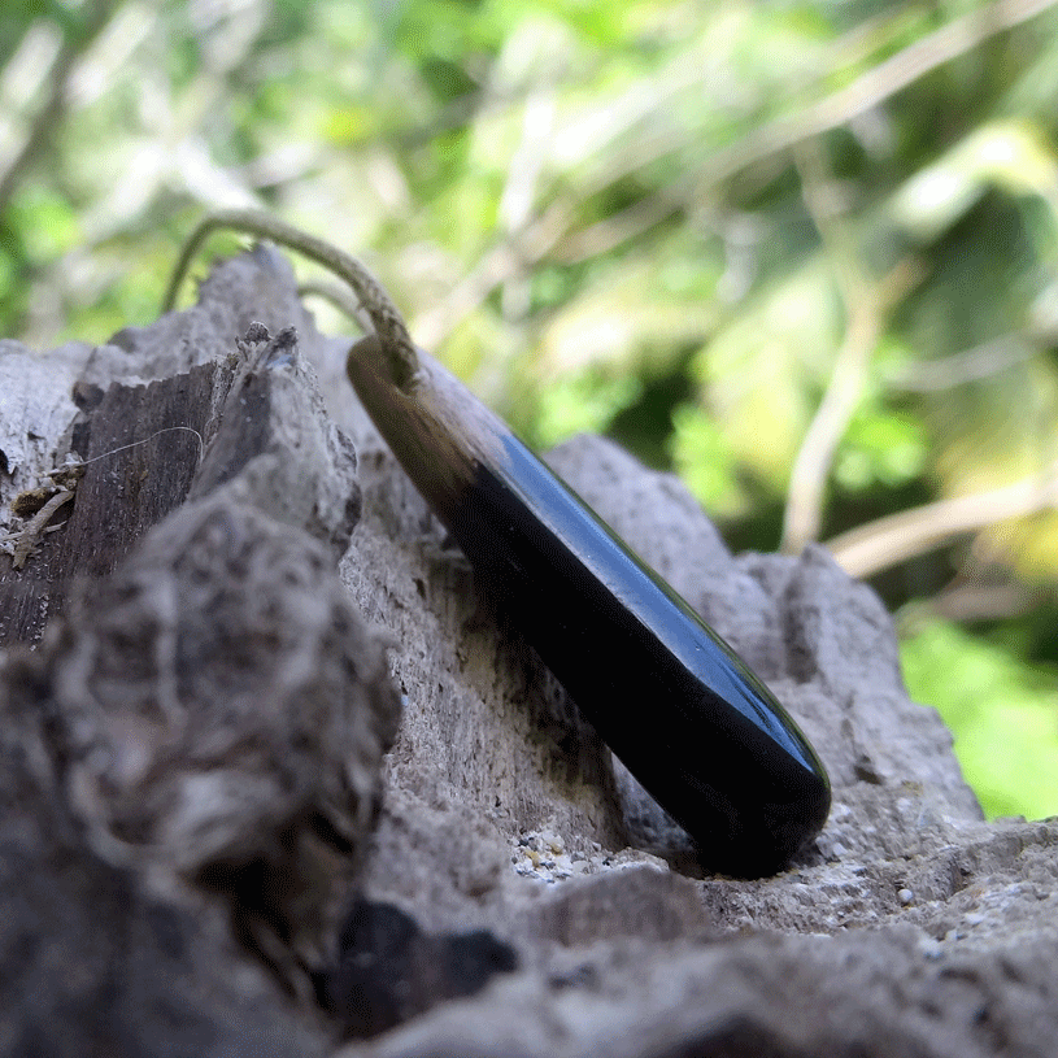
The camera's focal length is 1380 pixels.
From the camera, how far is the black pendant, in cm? 9 centimeters.
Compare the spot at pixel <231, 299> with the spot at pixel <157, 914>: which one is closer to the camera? The spot at pixel <157, 914>.
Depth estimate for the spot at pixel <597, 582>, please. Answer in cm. 9 centimeters.
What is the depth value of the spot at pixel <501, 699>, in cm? 10 centimeters.
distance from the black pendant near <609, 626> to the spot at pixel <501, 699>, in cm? 1 centimeter.
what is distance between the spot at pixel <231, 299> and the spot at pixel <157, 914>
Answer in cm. 5 centimeters.
